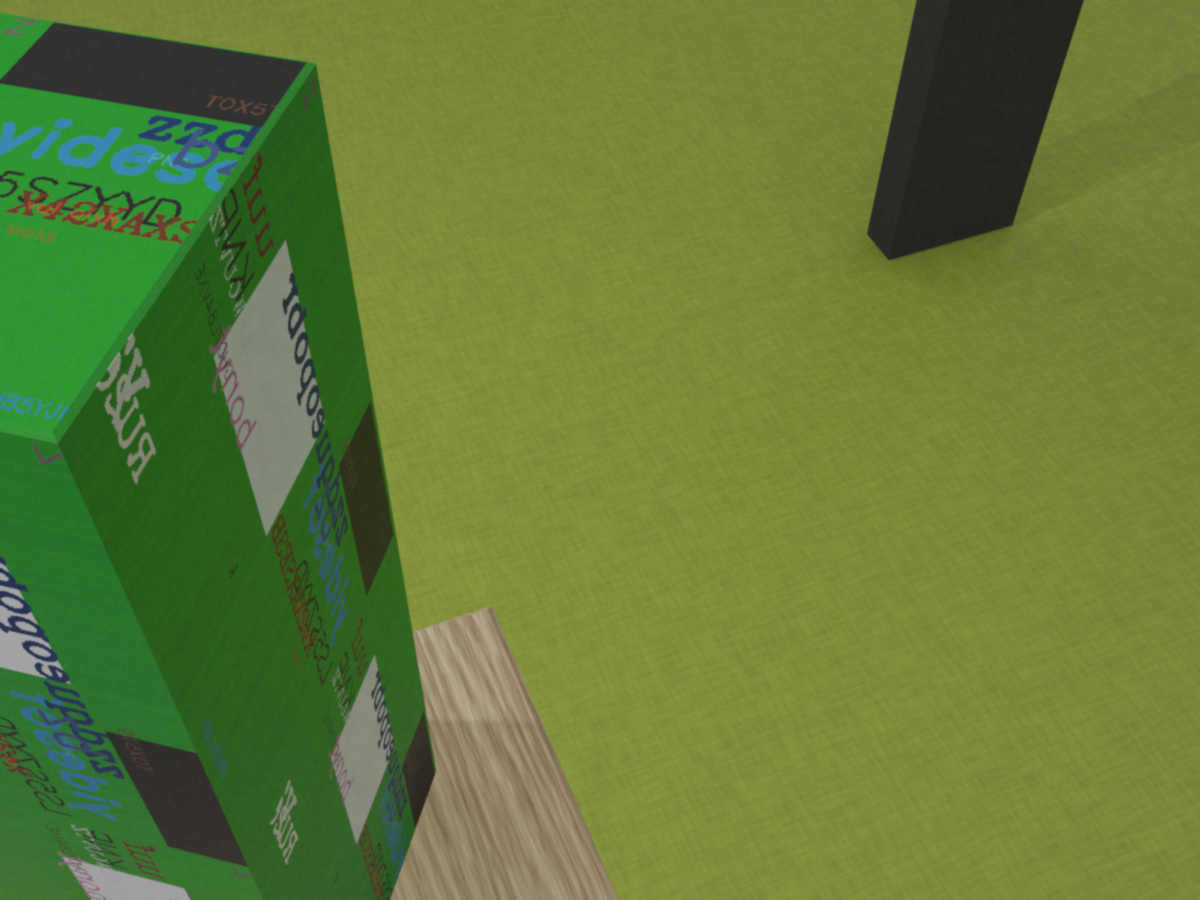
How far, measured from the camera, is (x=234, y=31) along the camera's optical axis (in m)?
2.08

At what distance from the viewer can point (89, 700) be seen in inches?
7.31

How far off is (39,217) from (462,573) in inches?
49.91

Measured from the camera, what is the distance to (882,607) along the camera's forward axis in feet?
4.58

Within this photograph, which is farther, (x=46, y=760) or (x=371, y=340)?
(x=371, y=340)

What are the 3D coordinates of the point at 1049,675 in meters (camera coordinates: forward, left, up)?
(1.345, -0.451, -0.226)

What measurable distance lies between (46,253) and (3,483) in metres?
0.03

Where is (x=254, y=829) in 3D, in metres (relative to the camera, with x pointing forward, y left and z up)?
(0.219, 0.057, -0.062)

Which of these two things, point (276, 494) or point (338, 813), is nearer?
point (276, 494)

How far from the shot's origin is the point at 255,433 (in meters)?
0.19

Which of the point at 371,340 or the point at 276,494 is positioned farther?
the point at 371,340

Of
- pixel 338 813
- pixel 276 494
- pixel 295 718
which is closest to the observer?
pixel 276 494

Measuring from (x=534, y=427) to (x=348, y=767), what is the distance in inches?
50.81

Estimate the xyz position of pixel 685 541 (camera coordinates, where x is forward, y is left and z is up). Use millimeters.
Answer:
(1448, -92, -99)

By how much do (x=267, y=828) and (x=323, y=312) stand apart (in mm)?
88

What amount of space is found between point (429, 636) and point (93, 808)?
0.514 ft

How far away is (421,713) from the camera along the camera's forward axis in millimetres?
315

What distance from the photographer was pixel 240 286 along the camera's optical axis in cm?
17.5

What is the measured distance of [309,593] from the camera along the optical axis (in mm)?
223

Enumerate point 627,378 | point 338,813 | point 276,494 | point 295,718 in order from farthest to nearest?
point 627,378 > point 338,813 > point 295,718 > point 276,494

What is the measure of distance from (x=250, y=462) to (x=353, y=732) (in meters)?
0.09

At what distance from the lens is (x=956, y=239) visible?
5.800 ft

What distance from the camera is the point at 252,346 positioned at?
18.2 cm
